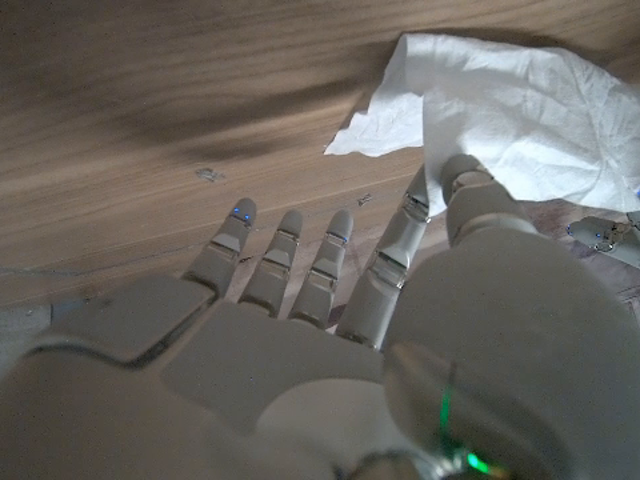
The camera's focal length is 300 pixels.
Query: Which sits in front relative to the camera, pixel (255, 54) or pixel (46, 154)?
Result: Pixel (255, 54)
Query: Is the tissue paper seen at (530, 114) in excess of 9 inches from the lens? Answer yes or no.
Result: No
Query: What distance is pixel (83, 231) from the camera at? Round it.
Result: 11 inches
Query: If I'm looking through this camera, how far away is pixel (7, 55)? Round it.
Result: 4 inches
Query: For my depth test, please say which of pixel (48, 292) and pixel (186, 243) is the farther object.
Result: Pixel (48, 292)
